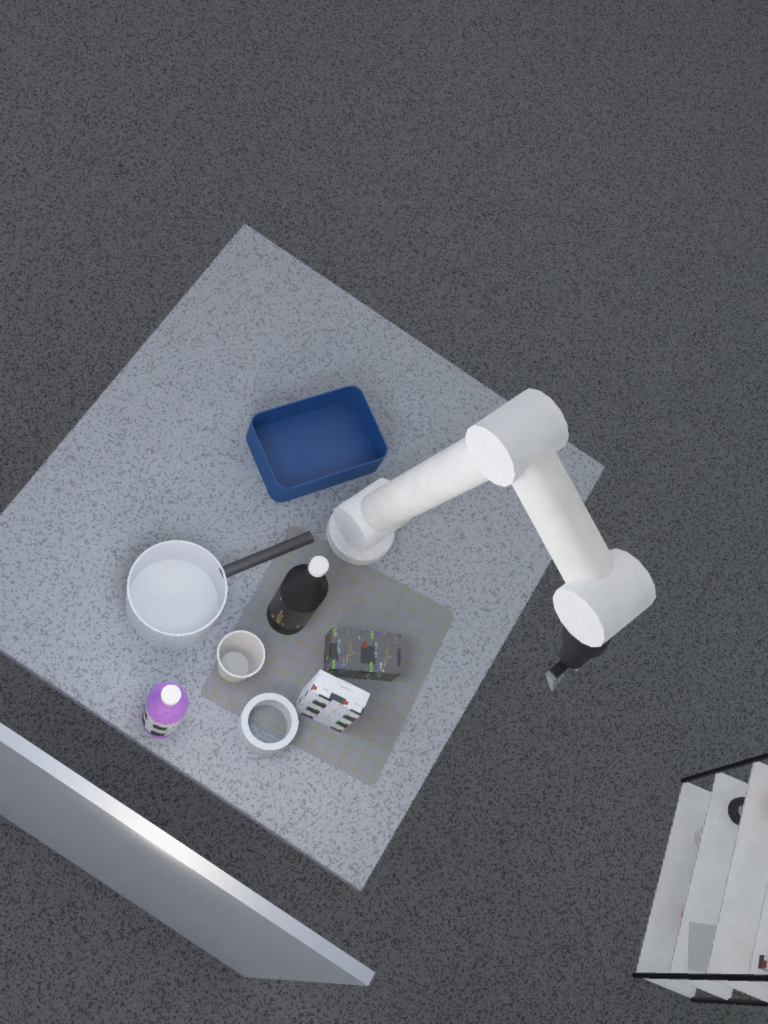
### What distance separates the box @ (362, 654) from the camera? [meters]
approximately 2.14 m

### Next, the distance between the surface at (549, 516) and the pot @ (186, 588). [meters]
approximately 0.80 m

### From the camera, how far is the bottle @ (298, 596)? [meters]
approximately 2.00 m

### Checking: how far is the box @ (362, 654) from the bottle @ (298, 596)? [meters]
approximately 0.21 m

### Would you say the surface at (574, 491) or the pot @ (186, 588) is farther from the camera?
the pot @ (186, 588)

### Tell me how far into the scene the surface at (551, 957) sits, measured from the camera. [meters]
approximately 2.96 m

